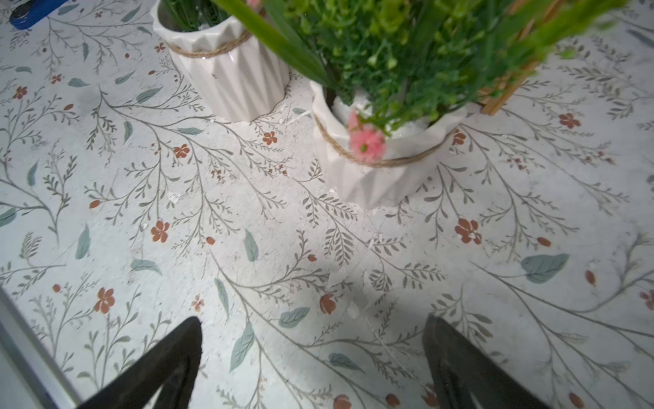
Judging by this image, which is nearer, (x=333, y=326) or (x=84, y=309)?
(x=333, y=326)

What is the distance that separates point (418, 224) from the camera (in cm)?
17.9

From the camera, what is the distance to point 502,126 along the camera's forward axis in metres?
0.20

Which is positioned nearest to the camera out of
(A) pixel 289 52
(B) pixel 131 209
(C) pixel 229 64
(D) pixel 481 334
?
(A) pixel 289 52

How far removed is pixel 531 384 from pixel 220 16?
32.6 cm

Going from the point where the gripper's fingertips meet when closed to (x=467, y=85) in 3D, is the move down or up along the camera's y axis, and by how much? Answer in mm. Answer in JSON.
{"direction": "up", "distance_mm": 90}

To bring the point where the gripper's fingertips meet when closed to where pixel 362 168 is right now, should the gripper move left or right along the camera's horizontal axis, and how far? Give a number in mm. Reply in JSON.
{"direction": "right", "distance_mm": 25}

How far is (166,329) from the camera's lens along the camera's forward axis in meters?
0.17

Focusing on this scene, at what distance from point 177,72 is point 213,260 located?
0.688 ft

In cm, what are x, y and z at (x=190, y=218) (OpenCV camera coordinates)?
(-11.2, 1.4, 20.1)

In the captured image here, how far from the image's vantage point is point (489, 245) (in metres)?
0.17

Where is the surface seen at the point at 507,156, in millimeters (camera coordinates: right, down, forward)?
(156, -35, 188)

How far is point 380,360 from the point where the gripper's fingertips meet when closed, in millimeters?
86

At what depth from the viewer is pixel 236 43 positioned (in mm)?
167

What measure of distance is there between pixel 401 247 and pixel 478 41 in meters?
0.13

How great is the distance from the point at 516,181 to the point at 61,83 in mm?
490

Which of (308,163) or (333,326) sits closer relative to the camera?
(333,326)

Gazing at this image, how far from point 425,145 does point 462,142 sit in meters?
0.11

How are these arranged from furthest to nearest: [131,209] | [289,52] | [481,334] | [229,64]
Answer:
[131,209] → [229,64] → [481,334] → [289,52]

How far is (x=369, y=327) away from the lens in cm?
16.1

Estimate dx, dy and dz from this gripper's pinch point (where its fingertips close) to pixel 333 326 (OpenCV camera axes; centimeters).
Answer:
(1.0, 3.2, 6.8)

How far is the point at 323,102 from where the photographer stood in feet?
0.40

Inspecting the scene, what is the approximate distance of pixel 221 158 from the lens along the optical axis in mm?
218

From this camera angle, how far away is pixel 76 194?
0.22 m

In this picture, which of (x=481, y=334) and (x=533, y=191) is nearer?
(x=481, y=334)

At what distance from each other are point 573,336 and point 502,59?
0.18m

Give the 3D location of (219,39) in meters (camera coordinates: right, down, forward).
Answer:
(-0.069, -0.105, 0.160)
